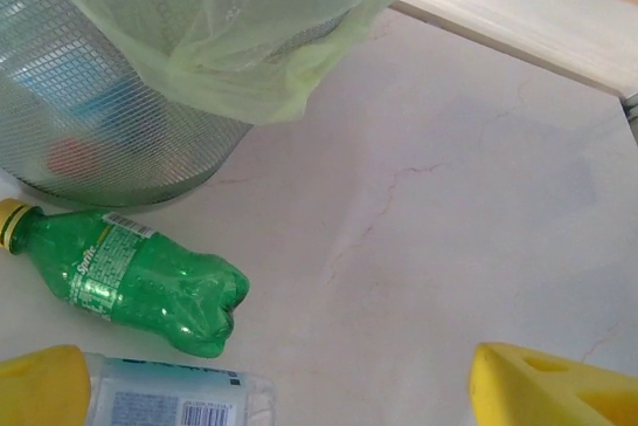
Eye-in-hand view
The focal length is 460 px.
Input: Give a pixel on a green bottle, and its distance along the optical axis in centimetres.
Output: column 147, row 289, 26.0 centimeters
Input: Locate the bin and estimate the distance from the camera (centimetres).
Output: column 60, row 116, 21.3 centimeters
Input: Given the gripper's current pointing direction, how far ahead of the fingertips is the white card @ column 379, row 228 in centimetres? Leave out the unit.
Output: No white card in this image.
